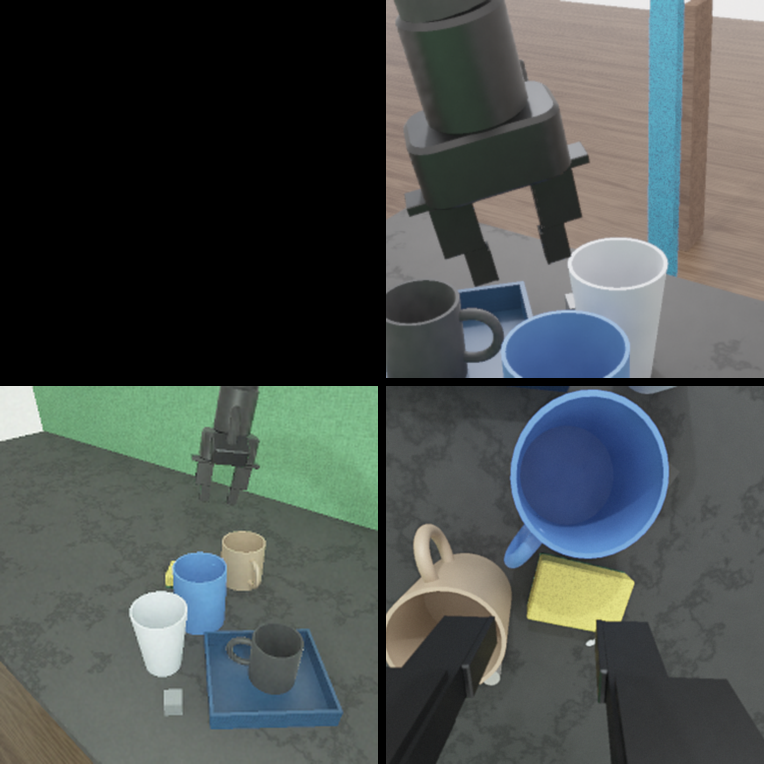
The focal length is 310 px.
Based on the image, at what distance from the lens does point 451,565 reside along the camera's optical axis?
0.254 metres

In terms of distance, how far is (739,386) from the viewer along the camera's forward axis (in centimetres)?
28.3

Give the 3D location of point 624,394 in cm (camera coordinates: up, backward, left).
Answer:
(15.7, -27.0, -4.3)

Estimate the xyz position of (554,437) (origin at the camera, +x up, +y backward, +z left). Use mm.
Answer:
(119, -269, 18)

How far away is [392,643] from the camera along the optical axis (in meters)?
0.225

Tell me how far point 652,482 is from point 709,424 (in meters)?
0.142

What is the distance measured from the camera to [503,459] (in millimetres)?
272

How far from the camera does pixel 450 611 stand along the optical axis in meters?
0.304

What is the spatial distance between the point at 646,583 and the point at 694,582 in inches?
2.16

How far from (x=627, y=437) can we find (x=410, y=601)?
0.704 ft

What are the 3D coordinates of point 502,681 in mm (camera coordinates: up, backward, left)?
(-119, -343, 80)

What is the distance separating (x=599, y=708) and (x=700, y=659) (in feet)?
0.443

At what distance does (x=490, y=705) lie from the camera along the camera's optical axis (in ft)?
1.148

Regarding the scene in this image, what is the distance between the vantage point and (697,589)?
0.342 meters

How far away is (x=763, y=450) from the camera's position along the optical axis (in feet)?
0.999

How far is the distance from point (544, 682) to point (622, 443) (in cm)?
26.0

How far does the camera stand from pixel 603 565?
317mm
